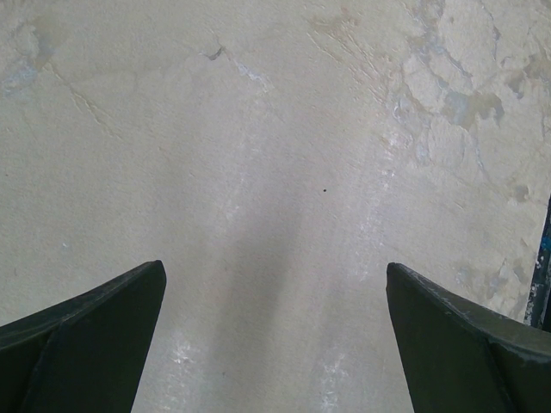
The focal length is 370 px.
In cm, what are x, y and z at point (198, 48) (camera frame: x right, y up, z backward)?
(-5.0, 10.3, -24.3)

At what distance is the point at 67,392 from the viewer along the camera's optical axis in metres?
0.086

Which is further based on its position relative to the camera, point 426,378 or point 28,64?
point 28,64

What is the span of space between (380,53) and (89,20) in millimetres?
191

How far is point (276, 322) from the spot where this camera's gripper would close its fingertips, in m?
0.094

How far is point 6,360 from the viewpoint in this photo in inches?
2.68

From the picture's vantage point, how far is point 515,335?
0.074 meters

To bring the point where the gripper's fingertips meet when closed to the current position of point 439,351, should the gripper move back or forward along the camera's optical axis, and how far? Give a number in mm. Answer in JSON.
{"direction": "back", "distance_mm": 56}

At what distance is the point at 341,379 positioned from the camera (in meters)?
0.231

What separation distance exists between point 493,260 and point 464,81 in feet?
0.427

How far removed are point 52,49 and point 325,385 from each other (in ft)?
0.877

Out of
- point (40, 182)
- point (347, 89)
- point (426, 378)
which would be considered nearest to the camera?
point (426, 378)

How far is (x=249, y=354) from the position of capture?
22.6cm

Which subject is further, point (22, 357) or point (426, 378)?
point (426, 378)

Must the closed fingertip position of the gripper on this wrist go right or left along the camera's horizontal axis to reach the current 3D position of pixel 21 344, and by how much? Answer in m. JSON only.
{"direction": "left", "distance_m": 0.048}

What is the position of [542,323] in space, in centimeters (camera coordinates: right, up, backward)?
(18.7, -8.2, -24.9)

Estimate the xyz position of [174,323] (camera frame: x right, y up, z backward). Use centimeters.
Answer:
(-6.0, -7.0, -22.4)

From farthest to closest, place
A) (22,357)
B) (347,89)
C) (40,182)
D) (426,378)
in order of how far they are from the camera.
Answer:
(347,89) → (40,182) → (426,378) → (22,357)

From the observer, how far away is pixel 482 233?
252 millimetres

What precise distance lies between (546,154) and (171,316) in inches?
11.26

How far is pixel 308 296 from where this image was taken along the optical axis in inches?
9.21

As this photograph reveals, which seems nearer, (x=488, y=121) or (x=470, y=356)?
(x=470, y=356)

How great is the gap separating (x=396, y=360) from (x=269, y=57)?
0.216m

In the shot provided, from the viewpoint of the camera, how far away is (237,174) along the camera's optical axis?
237 millimetres

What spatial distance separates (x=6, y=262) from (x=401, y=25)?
11.67 inches

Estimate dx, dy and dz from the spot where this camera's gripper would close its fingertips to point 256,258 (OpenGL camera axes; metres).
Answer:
(-0.011, -0.008, -0.085)

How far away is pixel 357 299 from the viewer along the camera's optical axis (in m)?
0.237
